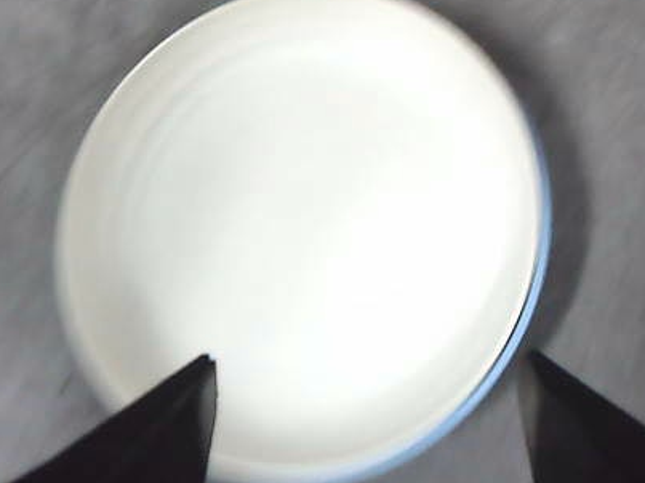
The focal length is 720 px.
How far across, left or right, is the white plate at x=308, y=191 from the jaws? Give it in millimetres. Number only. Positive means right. -26
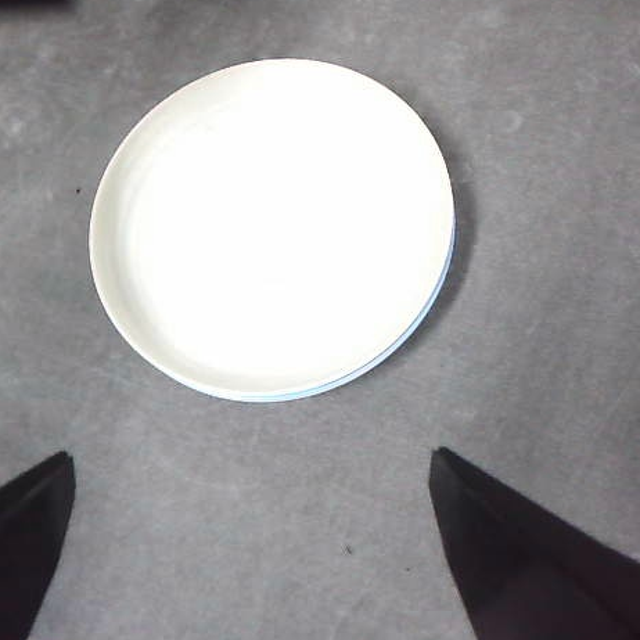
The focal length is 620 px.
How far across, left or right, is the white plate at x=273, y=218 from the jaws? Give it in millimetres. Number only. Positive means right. +13
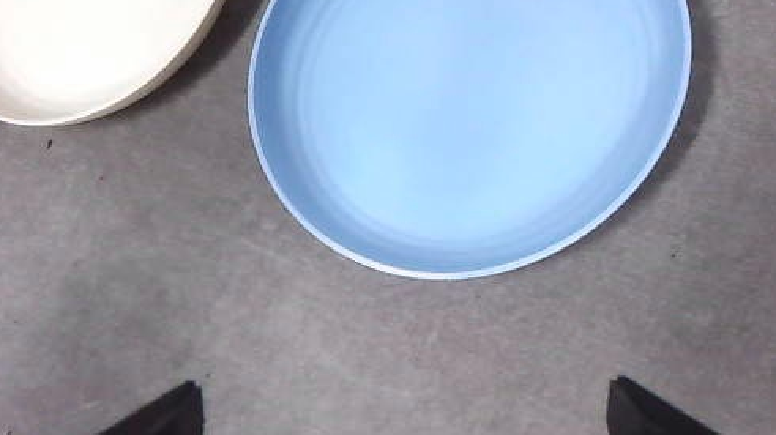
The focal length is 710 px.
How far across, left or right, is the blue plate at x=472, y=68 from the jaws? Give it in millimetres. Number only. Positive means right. +32
